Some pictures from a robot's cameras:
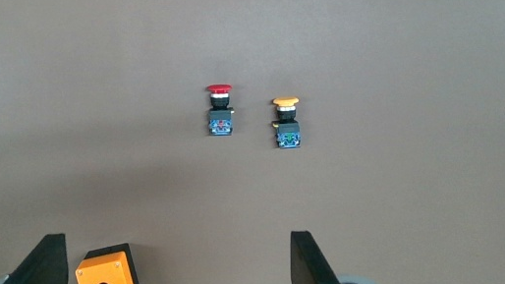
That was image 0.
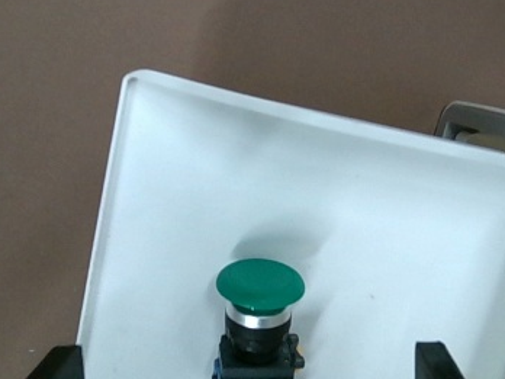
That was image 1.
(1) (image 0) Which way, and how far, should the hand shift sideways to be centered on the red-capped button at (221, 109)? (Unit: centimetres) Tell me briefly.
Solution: Looks like 4.2 cm to the right.
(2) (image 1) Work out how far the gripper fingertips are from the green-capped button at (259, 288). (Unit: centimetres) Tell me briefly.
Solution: Estimated at 7.2 cm.
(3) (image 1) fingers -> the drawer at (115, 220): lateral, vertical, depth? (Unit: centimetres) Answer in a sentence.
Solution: I'd say 6.3 cm to the left, 1.9 cm up and 8.5 cm forward.
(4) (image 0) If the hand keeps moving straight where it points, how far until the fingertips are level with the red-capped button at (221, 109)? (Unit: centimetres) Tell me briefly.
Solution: Around 43.4 cm forward.
